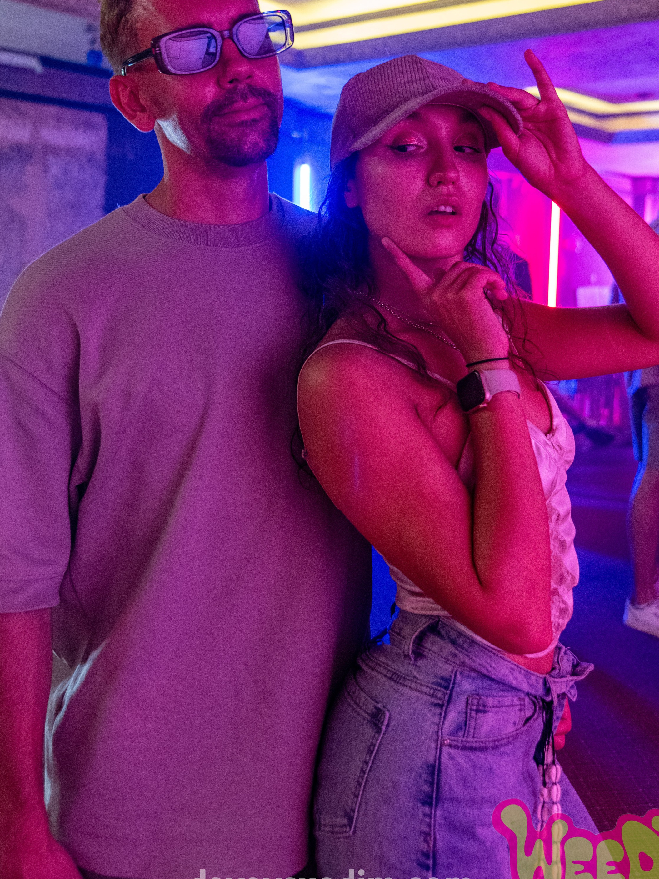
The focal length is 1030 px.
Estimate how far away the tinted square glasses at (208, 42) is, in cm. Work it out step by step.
Edges: (122, 65), (294, 29)
Actual size ≈ 18.5 cm
Apparent size = √((294 - 122)² + (65 - 29)²) = 176 px
Distance = focal length · actual size / apparent size = 1030 · 18.5 / 176 = 108.3 cm
